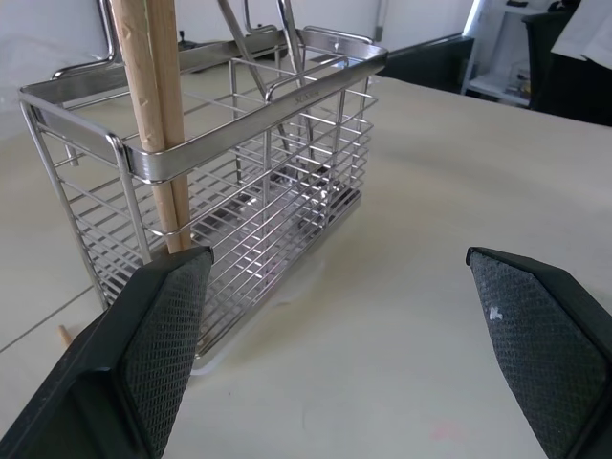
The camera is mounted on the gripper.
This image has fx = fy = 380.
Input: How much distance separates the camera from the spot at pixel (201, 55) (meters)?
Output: 0.24 meters
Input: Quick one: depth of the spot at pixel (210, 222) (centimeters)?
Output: 30 centimeters
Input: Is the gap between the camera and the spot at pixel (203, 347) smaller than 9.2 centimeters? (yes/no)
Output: no
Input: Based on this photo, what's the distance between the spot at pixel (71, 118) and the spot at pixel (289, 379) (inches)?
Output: 7 inches
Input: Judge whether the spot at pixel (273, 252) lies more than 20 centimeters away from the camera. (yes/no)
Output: yes
